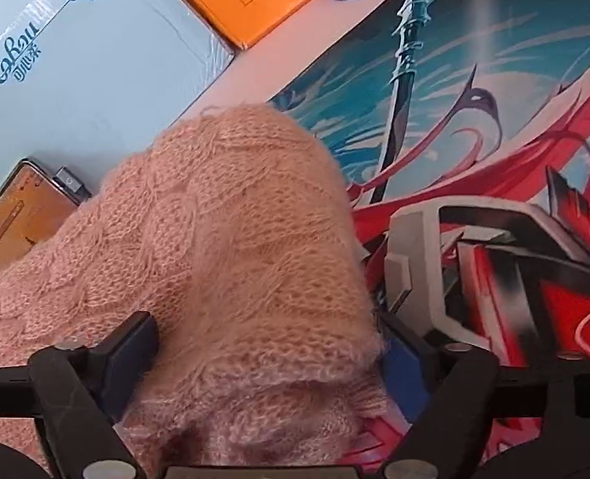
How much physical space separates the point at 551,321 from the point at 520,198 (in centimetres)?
4.8

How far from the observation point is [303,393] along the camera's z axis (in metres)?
0.113

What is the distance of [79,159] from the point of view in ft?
1.330

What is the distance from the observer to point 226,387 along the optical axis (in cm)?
10.8

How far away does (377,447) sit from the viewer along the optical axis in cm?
13.2

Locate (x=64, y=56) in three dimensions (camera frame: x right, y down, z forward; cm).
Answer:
(-18.3, -14.5, 36.1)

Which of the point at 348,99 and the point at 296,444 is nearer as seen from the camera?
the point at 296,444

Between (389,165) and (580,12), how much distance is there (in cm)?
11.7

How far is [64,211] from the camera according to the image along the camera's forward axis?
0.398m

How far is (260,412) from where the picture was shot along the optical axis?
0.111m

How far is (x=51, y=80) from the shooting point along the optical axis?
1.198ft

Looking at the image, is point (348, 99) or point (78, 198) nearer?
point (348, 99)

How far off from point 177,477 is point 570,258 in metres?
0.130

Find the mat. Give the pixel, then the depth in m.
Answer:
(586, 88), 0.168 m

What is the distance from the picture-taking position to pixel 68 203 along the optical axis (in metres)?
0.397

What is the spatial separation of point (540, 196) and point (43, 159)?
0.378m

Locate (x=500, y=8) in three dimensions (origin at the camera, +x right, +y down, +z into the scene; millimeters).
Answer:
(108, -116, 230)

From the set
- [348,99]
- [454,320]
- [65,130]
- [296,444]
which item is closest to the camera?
[296,444]

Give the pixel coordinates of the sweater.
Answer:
[222,226]
